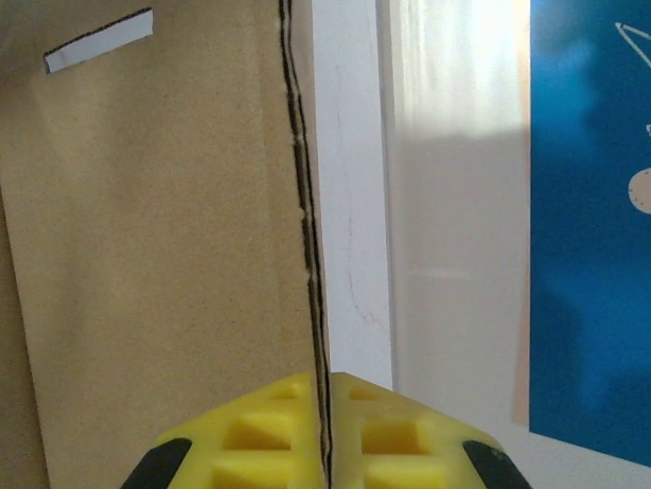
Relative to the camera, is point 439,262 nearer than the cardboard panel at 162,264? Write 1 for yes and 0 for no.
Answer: 0
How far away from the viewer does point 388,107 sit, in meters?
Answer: approx. 0.435 meters
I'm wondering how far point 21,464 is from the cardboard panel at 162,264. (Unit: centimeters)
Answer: approx. 12.1 centimeters
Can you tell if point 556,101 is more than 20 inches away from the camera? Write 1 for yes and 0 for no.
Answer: 0
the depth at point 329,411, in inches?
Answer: approx. 2.8 inches
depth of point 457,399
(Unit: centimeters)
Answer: approx. 44.2 centimeters
